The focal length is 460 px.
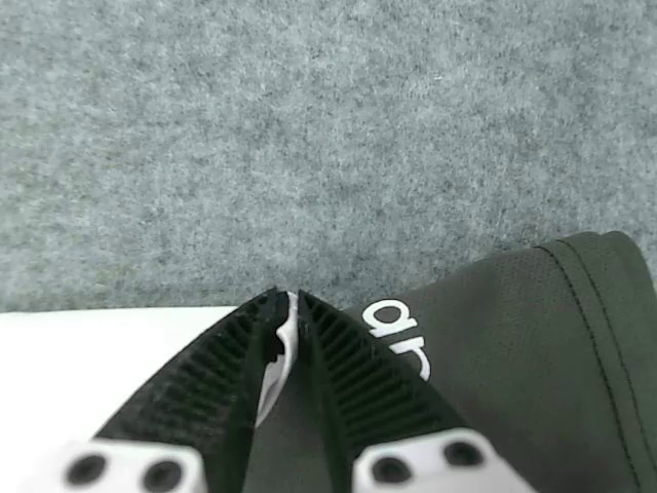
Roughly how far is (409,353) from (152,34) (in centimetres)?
12.1

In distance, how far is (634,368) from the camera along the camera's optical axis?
13.1cm

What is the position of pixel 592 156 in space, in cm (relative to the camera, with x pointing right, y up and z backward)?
(8.9, 2.8, -15.5)

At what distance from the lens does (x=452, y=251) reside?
15.1 cm

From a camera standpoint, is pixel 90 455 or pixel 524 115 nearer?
pixel 90 455

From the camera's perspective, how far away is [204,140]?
0.474ft

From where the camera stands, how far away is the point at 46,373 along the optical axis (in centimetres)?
12.8

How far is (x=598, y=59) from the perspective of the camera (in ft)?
0.511

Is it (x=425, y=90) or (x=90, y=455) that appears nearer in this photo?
(x=90, y=455)

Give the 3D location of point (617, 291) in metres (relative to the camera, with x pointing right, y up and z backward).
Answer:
(0.085, -0.015, -0.135)

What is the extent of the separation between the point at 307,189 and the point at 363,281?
34 mm

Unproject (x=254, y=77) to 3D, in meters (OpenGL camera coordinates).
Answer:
(-0.021, 0.051, -0.146)

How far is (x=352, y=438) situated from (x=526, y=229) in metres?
0.099

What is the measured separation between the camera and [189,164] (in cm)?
14.4

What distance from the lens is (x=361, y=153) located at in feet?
0.488

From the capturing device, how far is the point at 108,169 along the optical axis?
142 millimetres

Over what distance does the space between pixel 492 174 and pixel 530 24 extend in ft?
0.168

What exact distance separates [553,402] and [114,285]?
0.131 m

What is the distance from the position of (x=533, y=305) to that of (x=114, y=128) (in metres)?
0.134

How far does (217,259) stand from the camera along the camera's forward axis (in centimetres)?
14.4

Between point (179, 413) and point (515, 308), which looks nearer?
point (179, 413)
